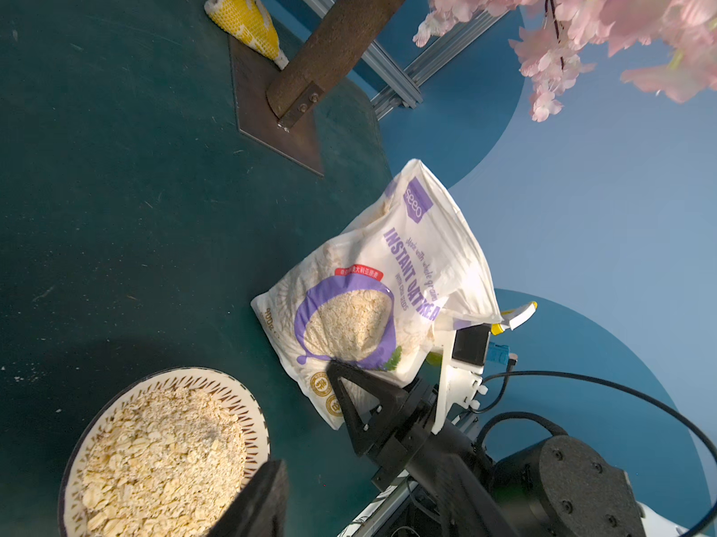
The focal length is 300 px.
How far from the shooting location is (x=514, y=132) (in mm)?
596

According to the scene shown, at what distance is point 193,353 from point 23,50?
239 millimetres

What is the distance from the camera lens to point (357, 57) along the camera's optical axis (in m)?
0.367

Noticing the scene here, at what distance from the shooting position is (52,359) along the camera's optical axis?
0.187 meters

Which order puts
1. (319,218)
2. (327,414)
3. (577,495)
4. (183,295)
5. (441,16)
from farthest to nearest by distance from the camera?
(319,218)
(441,16)
(327,414)
(183,295)
(577,495)

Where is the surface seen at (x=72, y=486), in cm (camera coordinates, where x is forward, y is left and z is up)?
(14.0, 13.8, -9.8)

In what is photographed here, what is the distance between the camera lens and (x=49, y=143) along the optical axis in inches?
8.84

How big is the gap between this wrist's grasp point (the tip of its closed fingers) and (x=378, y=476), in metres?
0.179

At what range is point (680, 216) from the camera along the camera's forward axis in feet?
1.531

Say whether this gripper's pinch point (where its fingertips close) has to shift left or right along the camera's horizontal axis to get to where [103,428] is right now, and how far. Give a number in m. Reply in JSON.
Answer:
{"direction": "left", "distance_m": 0.142}

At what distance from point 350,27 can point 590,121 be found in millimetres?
450

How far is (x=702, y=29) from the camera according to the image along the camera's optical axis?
0.117 metres

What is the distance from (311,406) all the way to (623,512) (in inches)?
10.25

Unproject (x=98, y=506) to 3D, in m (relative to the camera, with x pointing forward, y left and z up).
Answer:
(0.157, 0.142, -0.121)

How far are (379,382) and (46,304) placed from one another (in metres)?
0.232

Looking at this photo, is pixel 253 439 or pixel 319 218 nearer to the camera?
pixel 253 439

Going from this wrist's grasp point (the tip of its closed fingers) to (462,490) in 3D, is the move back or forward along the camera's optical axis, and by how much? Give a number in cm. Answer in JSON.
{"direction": "back", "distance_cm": 2.0}

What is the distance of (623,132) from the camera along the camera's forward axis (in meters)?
0.506

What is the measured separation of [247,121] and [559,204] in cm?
53.8

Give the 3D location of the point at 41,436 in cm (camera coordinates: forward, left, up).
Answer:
(17.2, 18.6, -9.2)

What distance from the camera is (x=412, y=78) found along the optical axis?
2.234 ft

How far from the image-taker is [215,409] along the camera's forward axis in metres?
0.215

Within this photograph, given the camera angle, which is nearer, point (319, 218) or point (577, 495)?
point (577, 495)

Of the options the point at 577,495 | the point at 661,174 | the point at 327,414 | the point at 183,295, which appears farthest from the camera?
the point at 661,174

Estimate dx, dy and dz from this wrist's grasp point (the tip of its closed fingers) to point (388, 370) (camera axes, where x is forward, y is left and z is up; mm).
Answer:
(152, -23, -23)

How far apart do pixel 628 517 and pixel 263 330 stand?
302mm

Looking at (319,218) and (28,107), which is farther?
(319,218)
